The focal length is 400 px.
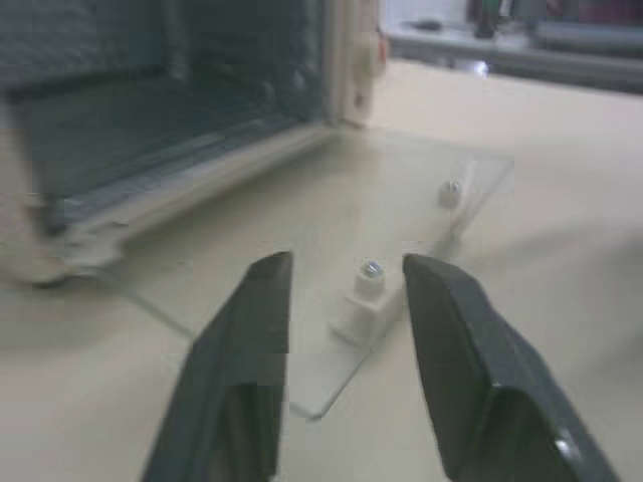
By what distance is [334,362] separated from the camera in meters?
0.17

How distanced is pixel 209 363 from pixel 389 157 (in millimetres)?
324

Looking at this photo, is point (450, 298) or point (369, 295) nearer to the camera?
point (450, 298)

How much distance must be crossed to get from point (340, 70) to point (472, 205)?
0.16 m

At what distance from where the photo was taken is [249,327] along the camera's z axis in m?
0.07

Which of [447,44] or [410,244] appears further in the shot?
[447,44]

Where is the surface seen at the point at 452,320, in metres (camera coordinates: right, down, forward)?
(0.023, 0.014, 0.069)

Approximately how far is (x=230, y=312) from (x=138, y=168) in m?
0.21

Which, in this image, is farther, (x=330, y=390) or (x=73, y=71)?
(x=73, y=71)

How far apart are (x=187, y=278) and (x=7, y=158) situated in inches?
3.73

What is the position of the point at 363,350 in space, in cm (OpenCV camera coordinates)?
(1.8, 4.7, 17.3)

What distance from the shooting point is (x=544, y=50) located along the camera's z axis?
90.0 cm

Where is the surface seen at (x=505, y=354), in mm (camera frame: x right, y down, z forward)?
(29, 18, 62)

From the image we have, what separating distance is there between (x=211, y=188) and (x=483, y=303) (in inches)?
8.21

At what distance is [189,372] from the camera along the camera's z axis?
6.3 centimetres

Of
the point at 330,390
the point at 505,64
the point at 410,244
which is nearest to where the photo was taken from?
the point at 330,390

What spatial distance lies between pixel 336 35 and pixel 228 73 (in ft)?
0.40

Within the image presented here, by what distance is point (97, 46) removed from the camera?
13.58 inches

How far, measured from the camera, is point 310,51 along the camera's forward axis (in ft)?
1.12

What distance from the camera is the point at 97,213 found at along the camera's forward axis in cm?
20.2

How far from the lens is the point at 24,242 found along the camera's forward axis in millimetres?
183

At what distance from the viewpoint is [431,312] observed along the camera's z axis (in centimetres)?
7.8

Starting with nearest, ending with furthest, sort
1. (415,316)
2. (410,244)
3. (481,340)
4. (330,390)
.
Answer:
(481,340)
(415,316)
(330,390)
(410,244)
